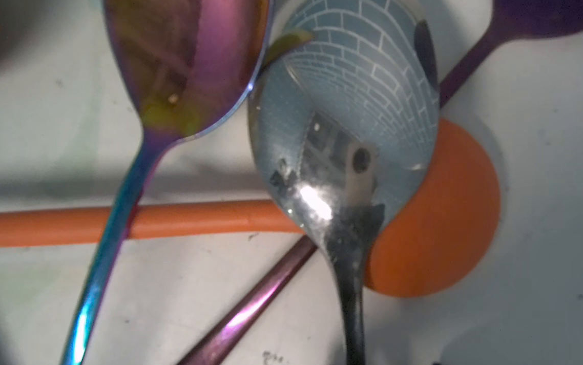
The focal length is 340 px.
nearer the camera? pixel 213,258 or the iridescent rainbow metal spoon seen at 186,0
the iridescent rainbow metal spoon seen at 186,0
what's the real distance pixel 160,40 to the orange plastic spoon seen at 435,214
about 0.07 m
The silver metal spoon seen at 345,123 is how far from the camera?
about 0.08 m
